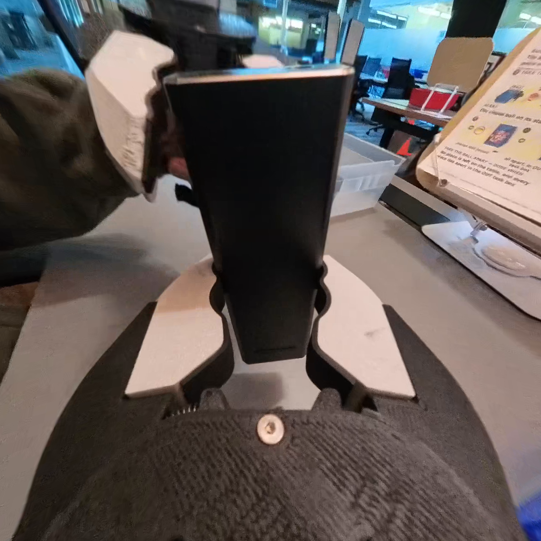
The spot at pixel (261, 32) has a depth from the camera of 4597 mm.
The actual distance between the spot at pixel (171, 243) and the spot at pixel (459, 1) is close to 2113 mm.
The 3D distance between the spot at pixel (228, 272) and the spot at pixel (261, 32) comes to 6592 mm.
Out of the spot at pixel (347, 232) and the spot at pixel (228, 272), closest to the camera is the spot at pixel (228, 272).
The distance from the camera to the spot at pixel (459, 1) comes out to 1268 mm.
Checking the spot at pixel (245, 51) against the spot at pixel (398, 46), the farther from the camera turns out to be the spot at pixel (398, 46).
